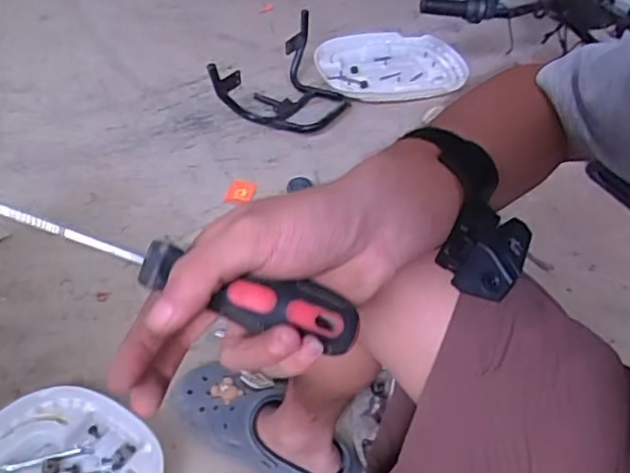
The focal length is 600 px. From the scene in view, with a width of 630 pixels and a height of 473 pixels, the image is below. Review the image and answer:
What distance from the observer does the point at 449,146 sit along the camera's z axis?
346 millimetres

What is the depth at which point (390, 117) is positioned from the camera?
4.523 ft

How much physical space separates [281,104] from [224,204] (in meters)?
0.360

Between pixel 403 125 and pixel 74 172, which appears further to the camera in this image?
pixel 403 125

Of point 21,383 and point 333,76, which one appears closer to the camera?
point 21,383

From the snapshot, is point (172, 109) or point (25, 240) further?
point (172, 109)

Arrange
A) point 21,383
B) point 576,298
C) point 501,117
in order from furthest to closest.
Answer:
point 576,298
point 21,383
point 501,117

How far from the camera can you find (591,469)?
1.373ft

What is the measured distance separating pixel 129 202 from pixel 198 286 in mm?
940

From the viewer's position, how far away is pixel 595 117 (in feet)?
1.215

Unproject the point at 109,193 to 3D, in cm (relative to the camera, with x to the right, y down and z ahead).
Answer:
(-39.3, -8.3, 114.8)

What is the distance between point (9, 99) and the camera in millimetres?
1374

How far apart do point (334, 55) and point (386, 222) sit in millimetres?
1330

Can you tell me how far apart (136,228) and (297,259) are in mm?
887

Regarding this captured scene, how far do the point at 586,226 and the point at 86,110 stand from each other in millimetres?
1101

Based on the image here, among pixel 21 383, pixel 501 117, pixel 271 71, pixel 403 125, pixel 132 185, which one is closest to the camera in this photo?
pixel 501 117

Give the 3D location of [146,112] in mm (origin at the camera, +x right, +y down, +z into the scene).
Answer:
(-389, -287, 1382)

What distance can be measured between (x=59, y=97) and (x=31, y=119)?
10.7cm

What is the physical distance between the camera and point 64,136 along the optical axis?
1.295 metres

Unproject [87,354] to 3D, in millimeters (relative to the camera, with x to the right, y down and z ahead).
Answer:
(-337, 175, 887)

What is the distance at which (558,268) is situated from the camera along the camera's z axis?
1056 mm

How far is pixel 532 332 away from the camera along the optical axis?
0.430 metres

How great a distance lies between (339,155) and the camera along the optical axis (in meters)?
1.300
